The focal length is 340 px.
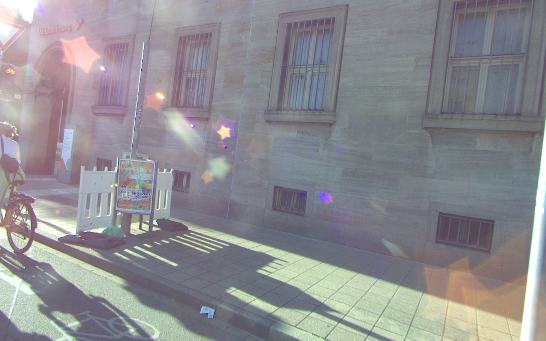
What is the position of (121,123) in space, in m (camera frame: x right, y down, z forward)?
(-4.76, -1.42, 10.55)

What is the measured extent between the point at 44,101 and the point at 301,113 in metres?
11.7

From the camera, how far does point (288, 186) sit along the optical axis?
7.60 m

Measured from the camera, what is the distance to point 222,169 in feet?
27.9

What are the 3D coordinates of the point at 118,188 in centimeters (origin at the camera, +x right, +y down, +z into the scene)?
(-261, 29, 566)

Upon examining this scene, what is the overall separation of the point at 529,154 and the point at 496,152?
0.44 meters

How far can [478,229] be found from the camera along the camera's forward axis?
19.7 feet

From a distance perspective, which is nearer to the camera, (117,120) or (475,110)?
(475,110)

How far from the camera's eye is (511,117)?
588 centimetres

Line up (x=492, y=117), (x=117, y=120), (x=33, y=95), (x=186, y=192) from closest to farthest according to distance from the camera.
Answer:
(x=492, y=117) < (x=186, y=192) < (x=117, y=120) < (x=33, y=95)

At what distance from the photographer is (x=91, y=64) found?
11.4 m

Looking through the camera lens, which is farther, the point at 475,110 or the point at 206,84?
the point at 206,84

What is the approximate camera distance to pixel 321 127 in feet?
23.9

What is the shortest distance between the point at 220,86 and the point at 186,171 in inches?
91.8

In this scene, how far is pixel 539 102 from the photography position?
5557mm

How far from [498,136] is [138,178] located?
6039mm

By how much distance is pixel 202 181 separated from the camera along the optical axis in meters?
8.81

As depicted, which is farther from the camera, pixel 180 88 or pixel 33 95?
pixel 33 95

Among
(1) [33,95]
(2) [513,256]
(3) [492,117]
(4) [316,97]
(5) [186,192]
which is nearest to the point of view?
(2) [513,256]

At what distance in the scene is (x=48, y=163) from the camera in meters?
14.1

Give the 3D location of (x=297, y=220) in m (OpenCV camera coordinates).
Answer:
(0.51, 1.05, 7.44)

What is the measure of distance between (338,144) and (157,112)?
547cm

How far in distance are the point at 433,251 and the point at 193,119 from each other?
20.7ft
